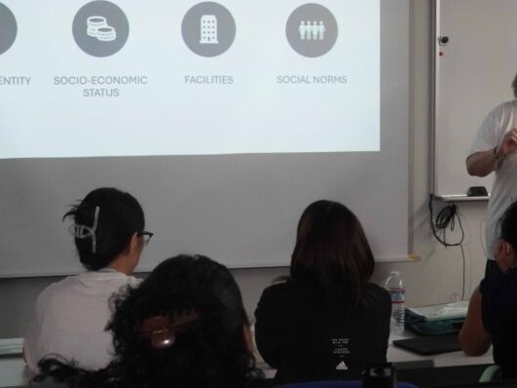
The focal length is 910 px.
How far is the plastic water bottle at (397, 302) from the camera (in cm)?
346.4
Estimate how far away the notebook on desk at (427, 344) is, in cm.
304.5
